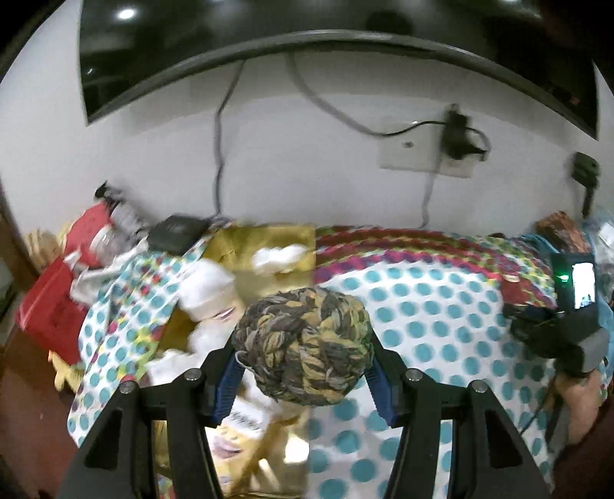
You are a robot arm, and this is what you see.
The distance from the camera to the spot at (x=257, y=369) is 0.082 m.
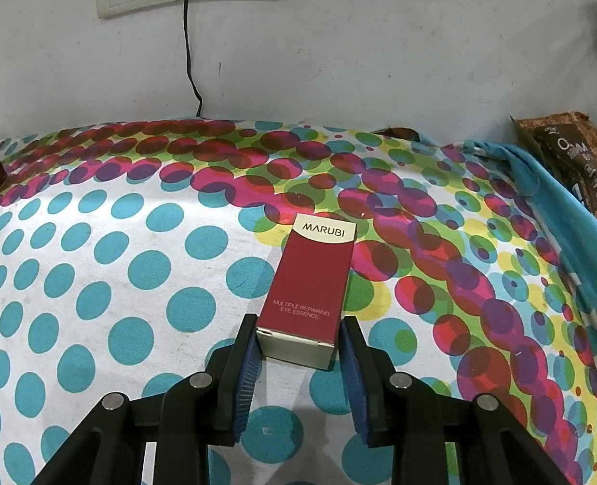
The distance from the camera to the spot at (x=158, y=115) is 0.259 m.
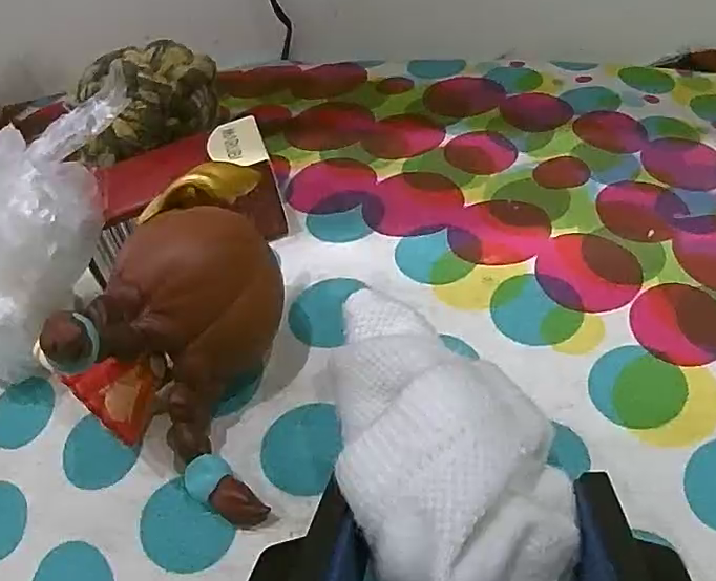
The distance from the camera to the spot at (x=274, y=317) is 0.155 m.
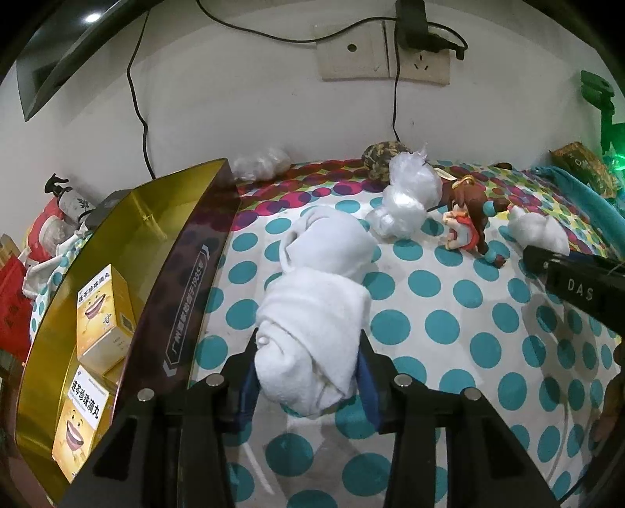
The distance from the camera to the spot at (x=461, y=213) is 0.153 m.
